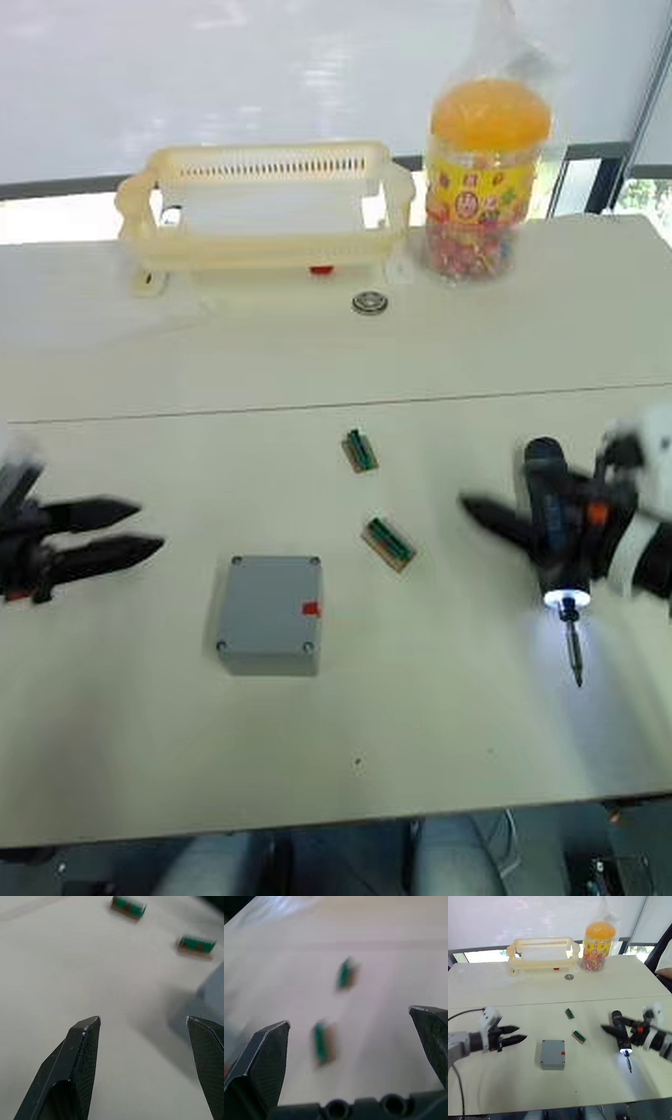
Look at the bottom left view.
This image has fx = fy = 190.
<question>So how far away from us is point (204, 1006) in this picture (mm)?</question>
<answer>154 mm from the camera.</answer>
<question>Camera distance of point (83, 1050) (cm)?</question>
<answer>Depth: 6.6 cm.</answer>
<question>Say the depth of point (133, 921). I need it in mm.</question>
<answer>The camera is 287 mm from point (133, 921).</answer>
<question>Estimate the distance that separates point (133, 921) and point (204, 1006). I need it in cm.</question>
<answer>~19.0 cm</answer>
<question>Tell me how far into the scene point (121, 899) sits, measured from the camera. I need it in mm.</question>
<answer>I'd estimate 274 mm.</answer>
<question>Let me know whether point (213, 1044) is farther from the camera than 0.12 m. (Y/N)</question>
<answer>N.</answer>
